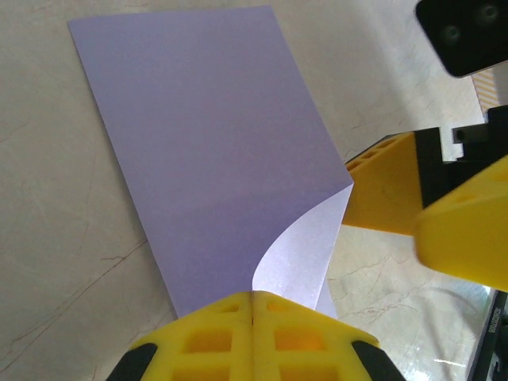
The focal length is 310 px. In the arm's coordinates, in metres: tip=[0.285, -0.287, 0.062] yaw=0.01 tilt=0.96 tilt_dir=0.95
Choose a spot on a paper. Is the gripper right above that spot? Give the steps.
Paper: pixel (228, 156)
Going straight down, the gripper lands at: (184, 301)
Gap right in the image ≈ 0.018 m
Gap up in the image ≈ 0.065 m
Image right, in the arm's axes = (cos(yaw), sin(yaw)) = (cos(0.01), sin(0.01)) = (1.000, 0.010)
Image up, in the arm's axes = (-sin(yaw), cos(yaw)) = (-0.010, 1.000)
Move = gap right × image right + gap up × image up = 0.018 × (1.000, 0.010) + 0.065 × (-0.010, 1.000) = (0.017, 0.065) m
Target = tip + move = (0.285, -0.287) + (0.017, 0.065) = (0.302, -0.222) m
Distance to move = √(0.017² + 0.065²) = 0.067 m
Lined up (within 0.02 m)? 0.067 ≥ 0.02, so no
